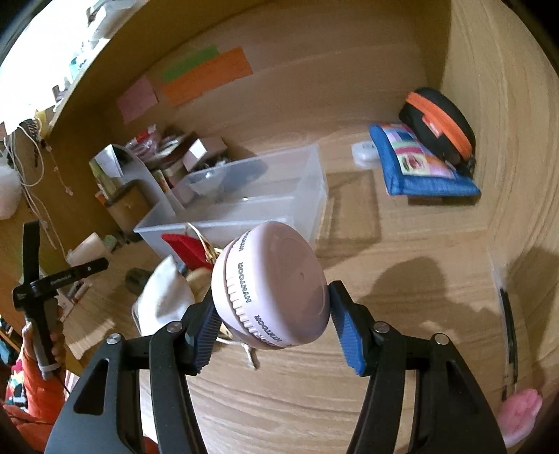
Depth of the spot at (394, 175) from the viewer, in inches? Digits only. 8.3
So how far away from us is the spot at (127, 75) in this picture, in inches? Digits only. 12.6
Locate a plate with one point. Not in the image
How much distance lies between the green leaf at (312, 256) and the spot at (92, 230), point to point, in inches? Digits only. Not in this picture
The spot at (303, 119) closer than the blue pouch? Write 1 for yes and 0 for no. 0
